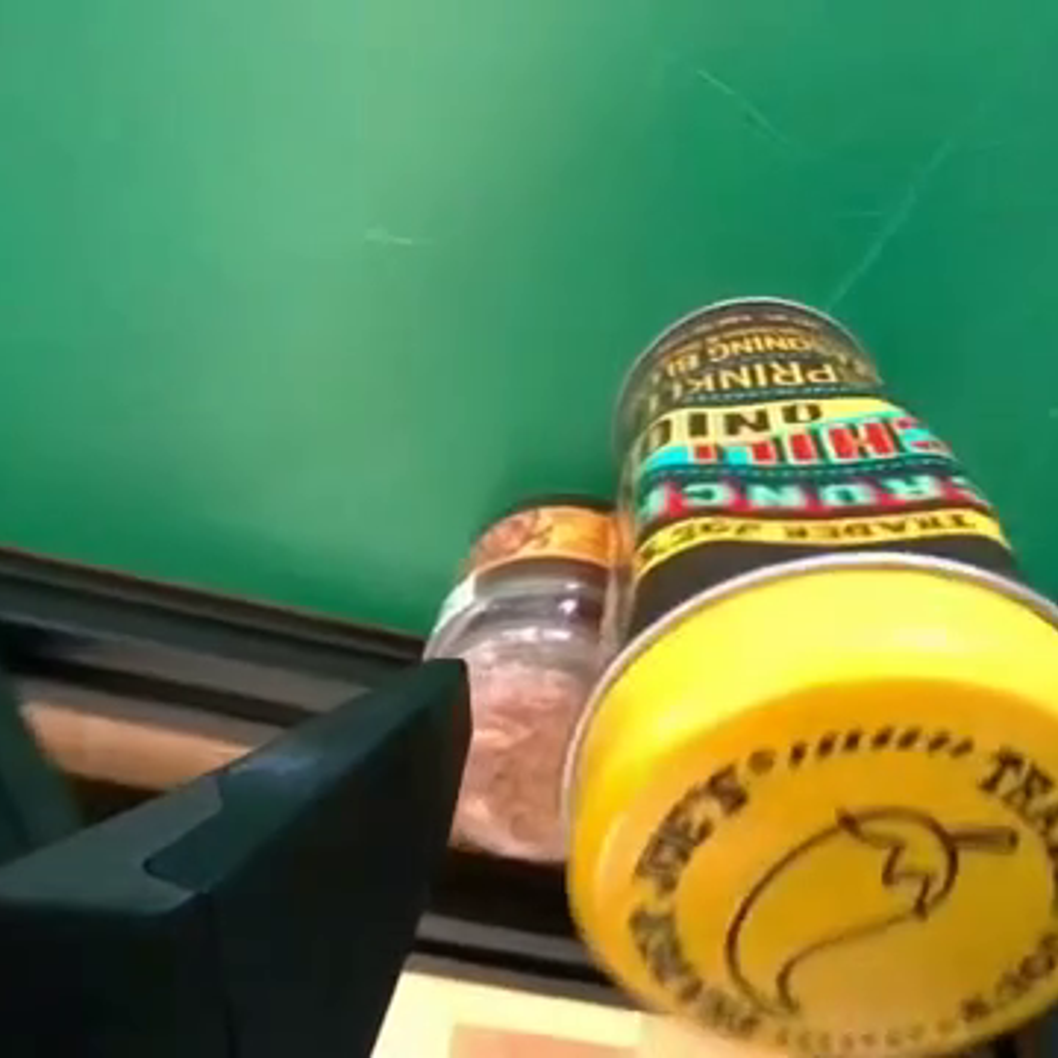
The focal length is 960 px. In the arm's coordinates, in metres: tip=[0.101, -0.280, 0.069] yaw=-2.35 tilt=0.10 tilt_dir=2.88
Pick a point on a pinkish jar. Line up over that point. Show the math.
Pinkish jar: pixel (530, 636)
Going straight down, the gripper lands at: (743, 705)
Gap right in the image ≈ -0.028 m
Gap up in the image ≈ -0.009 m, ignoring height (the point only appears above the landing spot because of the viewpoint)
Image right, in the arm's axes = (cos(yaw), sin(yaw)) = (cos(-2.35), sin(-2.35)) = (-0.703, -0.711)
Image up, in the arm's axes = (-sin(yaw), cos(yaw)) = (0.711, -0.703)
Move = gap right × image right + gap up × image up = -0.028 × (-0.703, -0.711) + (-0.009) × (0.711, -0.703) = (0.013, 0.026) m
Target = tip + move = (0.101, -0.280) + (0.013, 0.026) = (0.114, -0.254) m
Length of the move = √(0.013² + 0.026²) = 0.029 m
Lined up before moving (within 0.02 m)? 0.029 ≥ 0.02, so no
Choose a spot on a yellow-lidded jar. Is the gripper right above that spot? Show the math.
Yellow-lidded jar: pixel (865, 794)
Going straight down, the gripper lands at: (743, 705)
Gap right in the image ≈ 0.004 m
Gap up in the image ≈ 0.014 m, ignoring height (the point only appears below the landing spot because of the viewpoint)
Image right, in the arm's axes = (cos(yaw), sin(yaw)) = (cos(-2.35), sin(-2.35)) = (-0.703, -0.711)
Image up, in the arm's axes = (-sin(yaw), cos(yaw)) = (0.711, -0.703)
Move = gap right × image right + gap up × image up = 0.004 × (-0.703, -0.711) + 0.014 × (0.711, -0.703) = (0.007, -0.013) m
Target = tip + move = (0.101, -0.280) + (0.007, -0.013) = (0.108, -0.293) m
Length of the move = √(0.007² + (-0.013)²) = 0.015 m
Lined up (within 0.02 m)? 0.015 < 0.02, so yes
